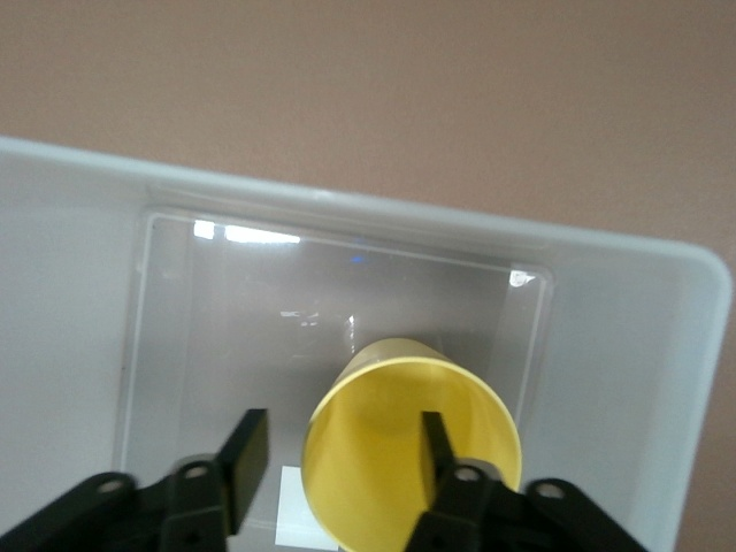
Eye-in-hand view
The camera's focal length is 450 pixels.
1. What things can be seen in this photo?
A yellow cup, a translucent plastic bin, a white rectangular patch near the cup, a plain tan surface and two black gripper fingers are in view.
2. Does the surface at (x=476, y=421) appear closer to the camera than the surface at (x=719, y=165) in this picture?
yes
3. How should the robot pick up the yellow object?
Close the jaws gently on its wall, with one finger inside the rim and one outside, so it isn't crushed.
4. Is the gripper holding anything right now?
No, its jaws are open and it doesn't appear to be gripping anything.
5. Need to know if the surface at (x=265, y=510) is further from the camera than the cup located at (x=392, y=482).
yes
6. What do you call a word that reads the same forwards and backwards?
It is called a palindrome.
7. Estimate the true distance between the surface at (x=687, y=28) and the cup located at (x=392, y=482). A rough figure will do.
about 270 mm
